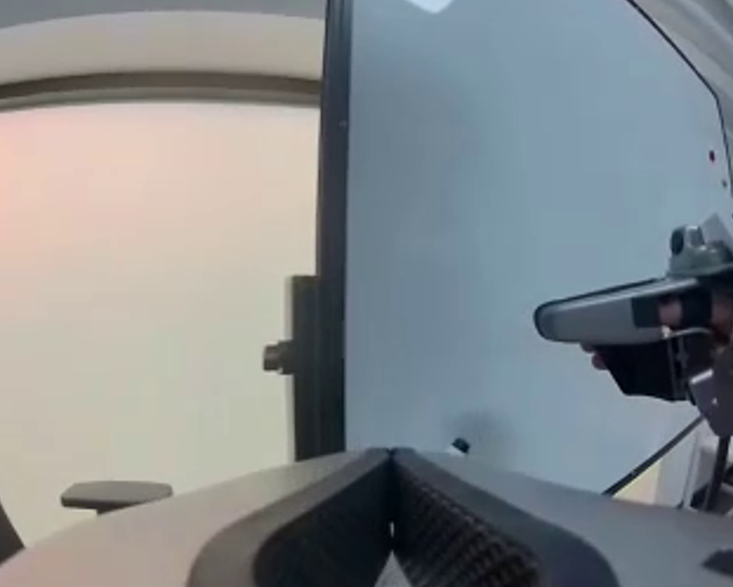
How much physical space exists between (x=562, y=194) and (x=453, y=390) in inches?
9.72

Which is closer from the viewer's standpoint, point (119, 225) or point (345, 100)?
point (345, 100)

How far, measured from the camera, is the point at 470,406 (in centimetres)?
31.1

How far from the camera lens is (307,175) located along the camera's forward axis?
1.062 meters

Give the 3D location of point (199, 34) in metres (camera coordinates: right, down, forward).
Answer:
(-0.427, -0.648, 0.731)

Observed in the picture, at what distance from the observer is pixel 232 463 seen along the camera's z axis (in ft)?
3.349

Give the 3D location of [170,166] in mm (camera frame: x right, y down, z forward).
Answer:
(-581, -373, 949)

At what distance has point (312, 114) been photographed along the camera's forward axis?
41.64 inches

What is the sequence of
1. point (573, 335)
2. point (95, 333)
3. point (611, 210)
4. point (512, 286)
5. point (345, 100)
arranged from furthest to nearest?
point (95, 333), point (611, 210), point (512, 286), point (345, 100), point (573, 335)

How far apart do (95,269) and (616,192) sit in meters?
1.230

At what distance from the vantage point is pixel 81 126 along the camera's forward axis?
2.829 ft

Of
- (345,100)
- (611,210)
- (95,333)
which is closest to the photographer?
(345,100)

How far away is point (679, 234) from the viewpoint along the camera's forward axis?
210 millimetres

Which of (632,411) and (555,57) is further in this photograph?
(632,411)

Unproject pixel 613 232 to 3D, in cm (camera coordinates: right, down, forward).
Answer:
(32.5, -7.9, 40.7)

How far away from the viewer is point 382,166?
0.270m

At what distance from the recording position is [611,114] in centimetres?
41.1

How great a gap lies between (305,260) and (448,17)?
0.838m

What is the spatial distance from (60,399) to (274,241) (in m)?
0.824

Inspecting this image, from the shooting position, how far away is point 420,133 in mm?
282

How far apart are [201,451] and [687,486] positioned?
193.0 cm

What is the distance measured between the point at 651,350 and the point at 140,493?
0.867 meters

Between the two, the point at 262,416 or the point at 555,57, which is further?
the point at 262,416
